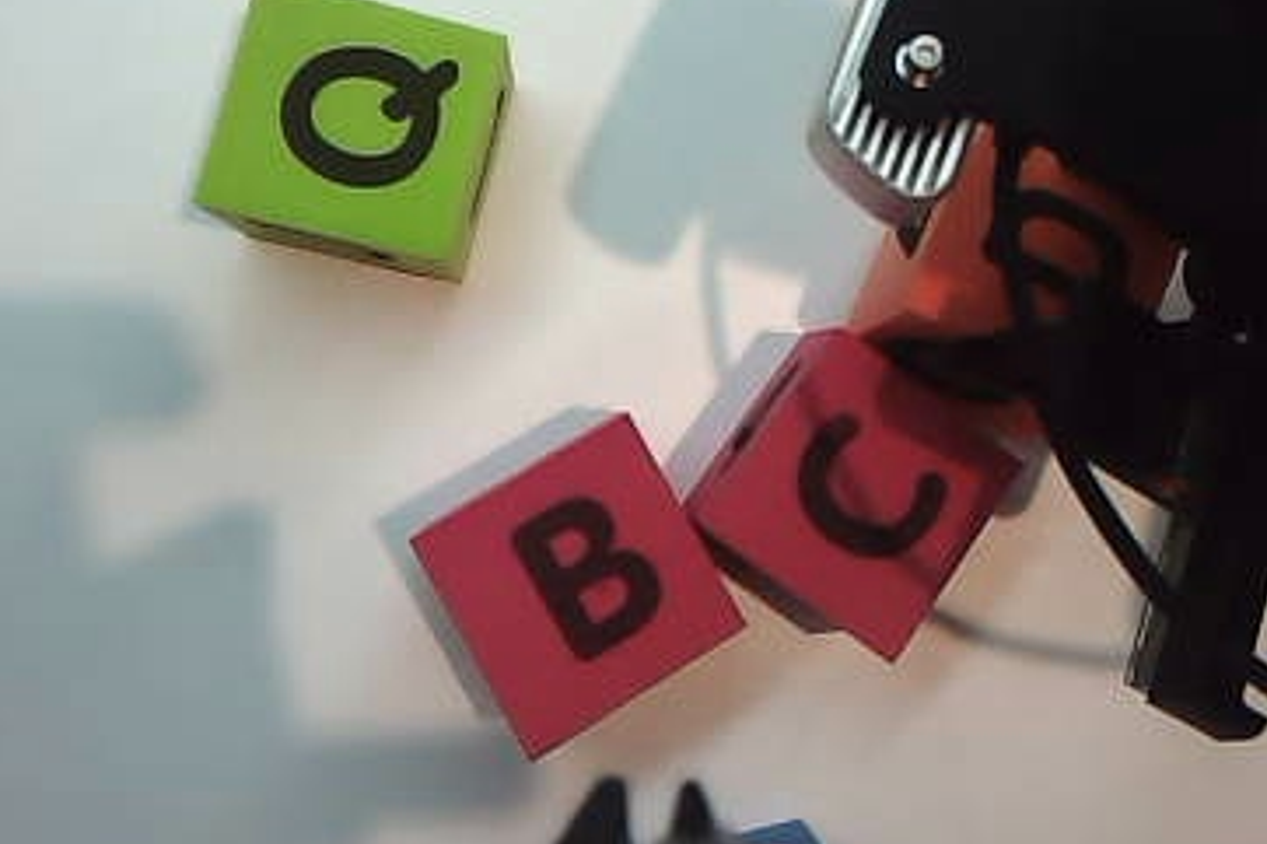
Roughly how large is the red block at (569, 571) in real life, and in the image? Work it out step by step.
Physical size ≈ 5.0 cm
Opposite edges: (515, 478), (641, 693)
Size in pixels = √((641 − 515)² + (693 − 478)²) = 249 px
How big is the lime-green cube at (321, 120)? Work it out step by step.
Physical size ≈ 5.4 cm
Opposite edges: (227, 97), (488, 162)
Size in pixels = √((488 − 227)² + (162 − 97)²) = 269 px
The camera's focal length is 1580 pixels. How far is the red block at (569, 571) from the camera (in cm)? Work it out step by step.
Distance = focal length × physical size / size in pixels = 1580 × 5.0 / 249 = 31.7 cm
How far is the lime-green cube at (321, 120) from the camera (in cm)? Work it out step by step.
Distance = focal length × physical size / size in pixels = 1580 × 5.4 / 269 = 31.7 cm
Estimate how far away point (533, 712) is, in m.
0.316
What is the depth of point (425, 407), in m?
0.369
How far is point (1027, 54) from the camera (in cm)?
23.5
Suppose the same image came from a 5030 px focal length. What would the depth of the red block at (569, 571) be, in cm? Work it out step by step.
Distance = focal length × physical size / size in pixels = 5030 × 5.0 / 249 = 101.0 cm
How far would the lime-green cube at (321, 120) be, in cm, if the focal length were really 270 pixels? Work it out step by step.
Distance = focal length × physical size / size in pixels = 270 × 5.4 / 269 = 5.4 cm
